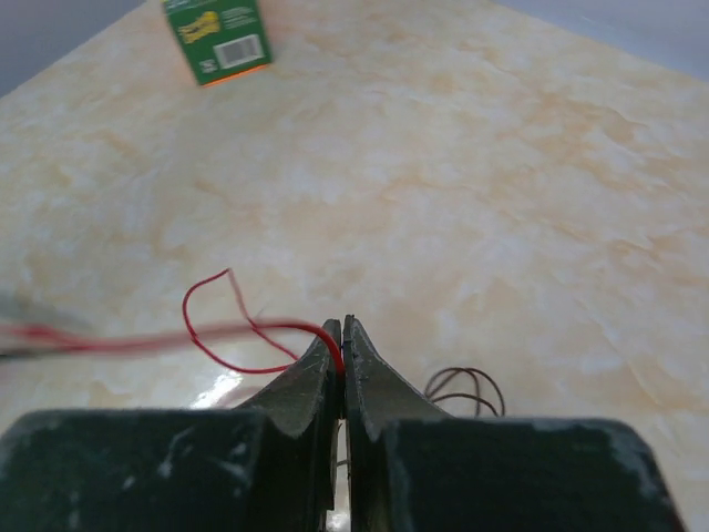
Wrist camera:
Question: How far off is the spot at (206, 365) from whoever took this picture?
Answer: 0.268 meters

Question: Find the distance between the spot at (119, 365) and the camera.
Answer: 0.273 meters

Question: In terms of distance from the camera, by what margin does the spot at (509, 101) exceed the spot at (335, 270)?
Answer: 0.055 meters

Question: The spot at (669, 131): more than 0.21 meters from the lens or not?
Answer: Yes

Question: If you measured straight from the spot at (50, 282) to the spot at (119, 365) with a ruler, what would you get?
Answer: 0.092 meters

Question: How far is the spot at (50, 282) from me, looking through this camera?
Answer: 0.307 meters

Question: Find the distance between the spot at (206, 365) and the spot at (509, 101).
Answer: 0.299 meters

